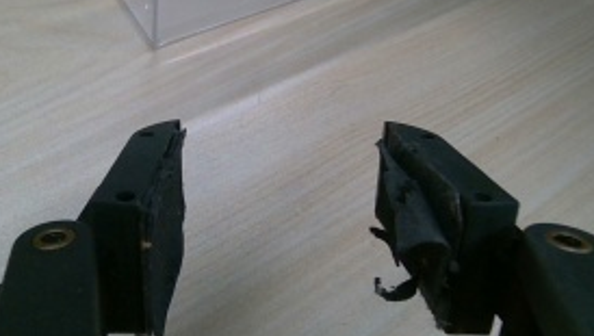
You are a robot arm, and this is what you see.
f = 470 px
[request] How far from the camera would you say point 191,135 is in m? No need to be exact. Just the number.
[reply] 0.16
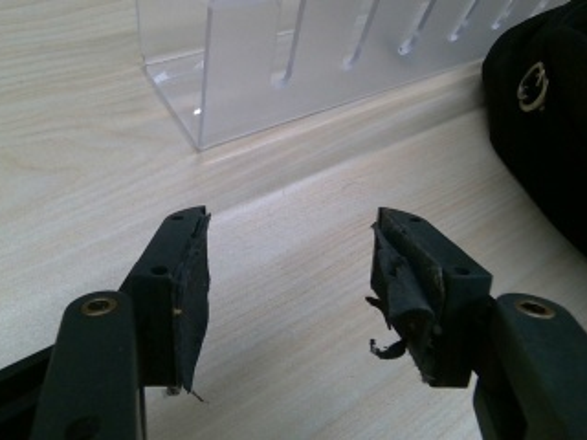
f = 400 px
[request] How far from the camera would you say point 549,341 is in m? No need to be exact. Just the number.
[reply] 0.06
